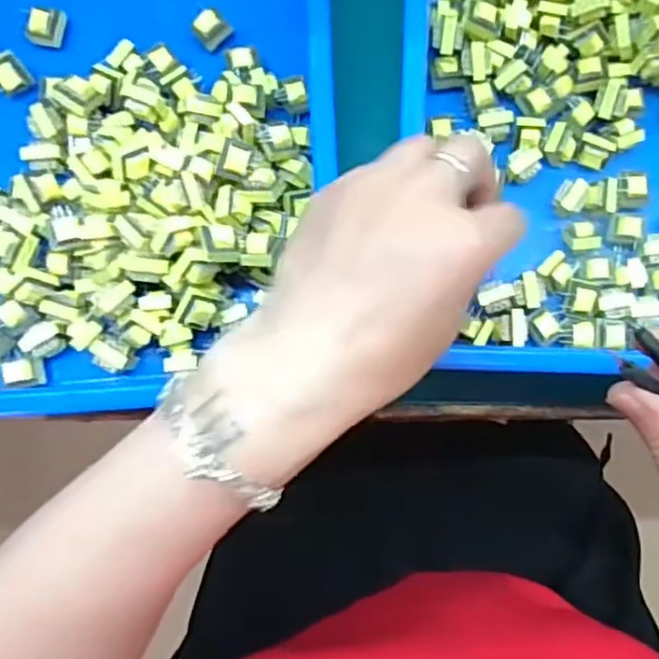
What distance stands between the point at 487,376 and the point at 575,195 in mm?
111

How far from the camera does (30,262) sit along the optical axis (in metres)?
0.365

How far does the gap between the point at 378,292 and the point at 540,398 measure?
0.171 meters

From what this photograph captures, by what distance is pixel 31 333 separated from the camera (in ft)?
1.209

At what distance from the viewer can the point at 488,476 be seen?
50.8 cm

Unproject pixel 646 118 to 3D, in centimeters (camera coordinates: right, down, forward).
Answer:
(18.5, -12.4, 36.0)

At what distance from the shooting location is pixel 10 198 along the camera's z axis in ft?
1.231

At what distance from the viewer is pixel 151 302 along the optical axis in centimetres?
36.0

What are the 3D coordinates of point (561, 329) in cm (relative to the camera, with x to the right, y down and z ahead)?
(12.6, -0.1, 34.4)

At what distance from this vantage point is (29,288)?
360mm

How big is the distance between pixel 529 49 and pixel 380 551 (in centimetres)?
37.1

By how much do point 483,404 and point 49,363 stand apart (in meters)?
0.233

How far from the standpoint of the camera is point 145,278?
1.156 feet

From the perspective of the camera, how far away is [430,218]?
23.1cm

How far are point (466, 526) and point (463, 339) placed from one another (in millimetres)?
218

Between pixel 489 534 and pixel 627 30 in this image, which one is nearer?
pixel 627 30

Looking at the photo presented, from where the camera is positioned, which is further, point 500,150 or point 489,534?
point 489,534

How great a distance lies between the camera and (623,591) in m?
0.429

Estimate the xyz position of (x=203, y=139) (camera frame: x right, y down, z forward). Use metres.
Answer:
(-0.066, -0.105, 0.373)

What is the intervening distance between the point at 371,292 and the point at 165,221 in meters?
0.152

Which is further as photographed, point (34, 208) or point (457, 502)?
point (457, 502)
